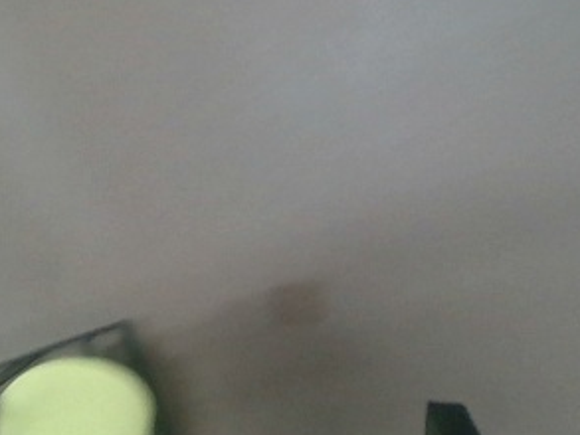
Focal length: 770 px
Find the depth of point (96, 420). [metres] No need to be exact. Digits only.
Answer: 0.35
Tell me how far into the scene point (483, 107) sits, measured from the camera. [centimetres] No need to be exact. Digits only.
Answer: 42
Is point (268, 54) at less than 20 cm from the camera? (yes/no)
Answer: No.
